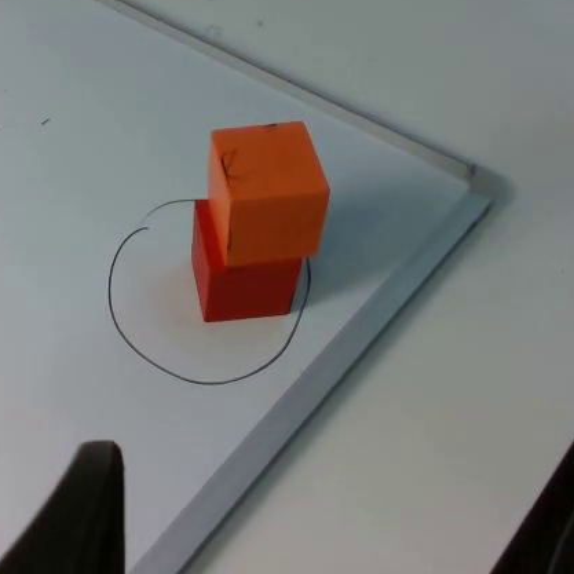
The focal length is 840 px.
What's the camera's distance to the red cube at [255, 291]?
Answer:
I'd say 18.3 inches.
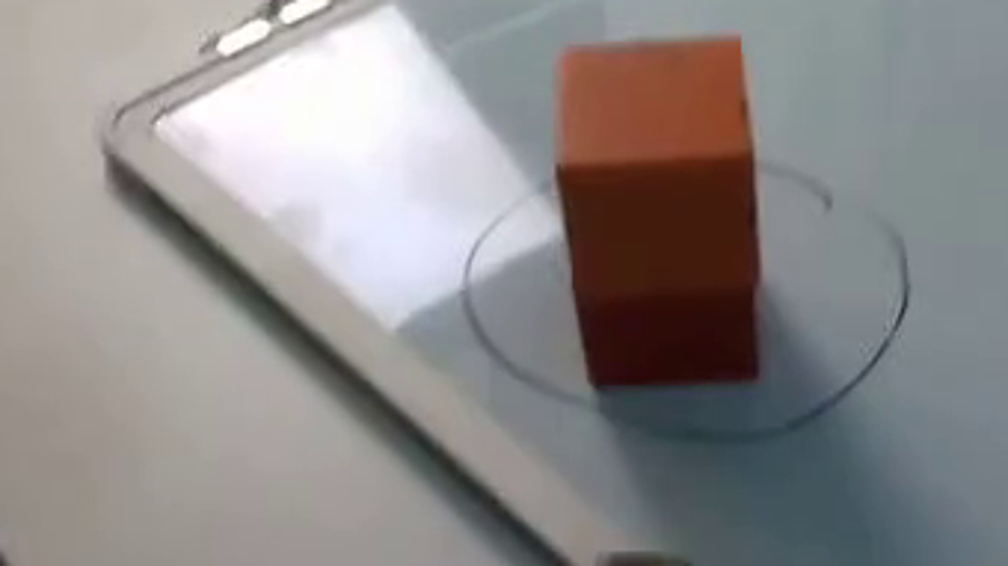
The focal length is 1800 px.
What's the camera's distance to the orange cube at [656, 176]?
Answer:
I'd say 17.7 inches.
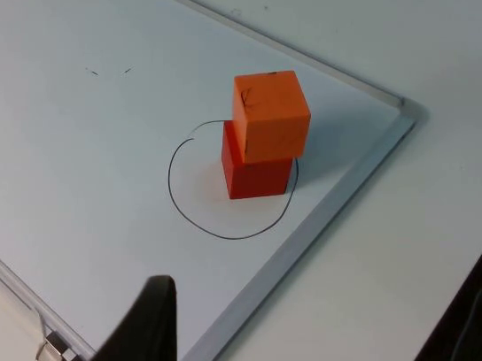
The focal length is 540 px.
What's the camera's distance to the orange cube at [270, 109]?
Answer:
I'd say 16.4 inches.
